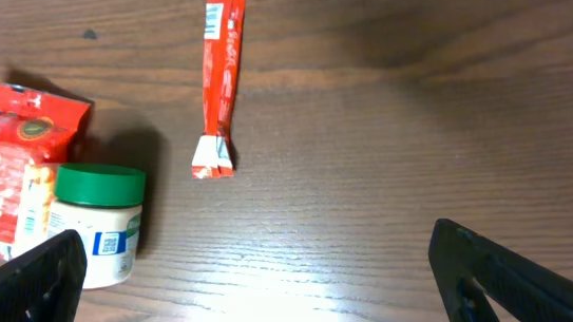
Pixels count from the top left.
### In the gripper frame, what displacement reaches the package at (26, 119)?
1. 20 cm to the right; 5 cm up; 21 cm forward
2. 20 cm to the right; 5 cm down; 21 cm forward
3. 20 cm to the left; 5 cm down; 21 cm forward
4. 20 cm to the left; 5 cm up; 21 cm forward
3.

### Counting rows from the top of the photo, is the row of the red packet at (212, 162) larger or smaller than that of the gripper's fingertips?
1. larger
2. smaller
2.

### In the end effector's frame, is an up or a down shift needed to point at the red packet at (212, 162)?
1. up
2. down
2.

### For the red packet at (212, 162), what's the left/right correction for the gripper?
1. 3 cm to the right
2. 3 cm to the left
2.

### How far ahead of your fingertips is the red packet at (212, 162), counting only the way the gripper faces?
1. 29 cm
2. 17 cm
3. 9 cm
2.

